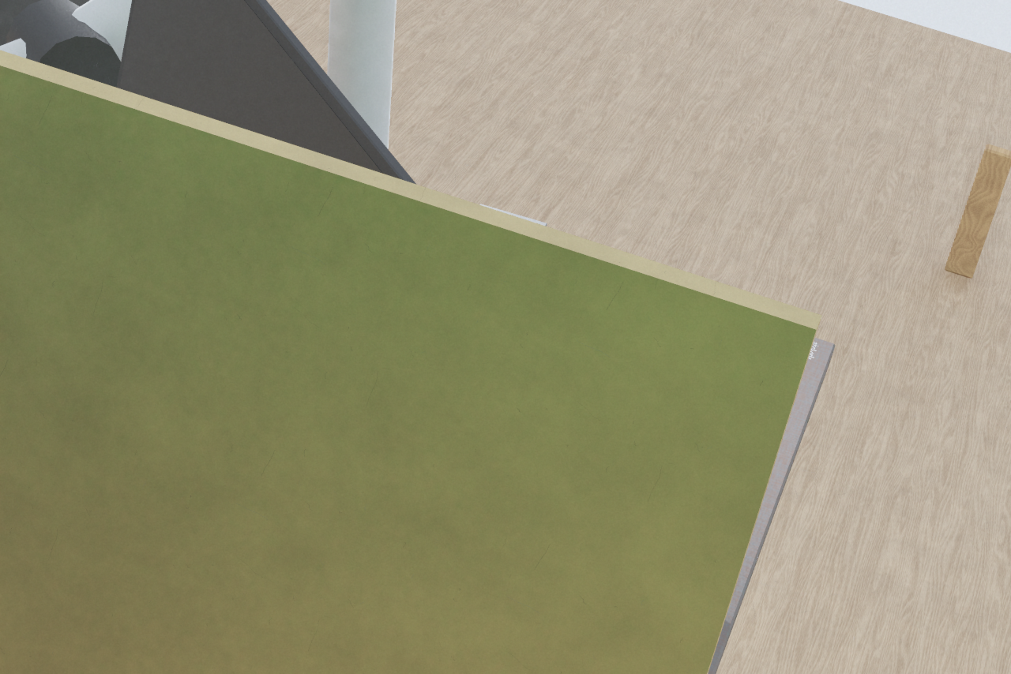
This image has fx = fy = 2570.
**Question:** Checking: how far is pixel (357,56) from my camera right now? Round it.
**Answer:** ~2.3 meters.

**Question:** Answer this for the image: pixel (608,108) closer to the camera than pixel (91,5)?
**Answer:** No.

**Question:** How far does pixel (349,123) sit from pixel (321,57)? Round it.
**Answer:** ~3.7 meters.

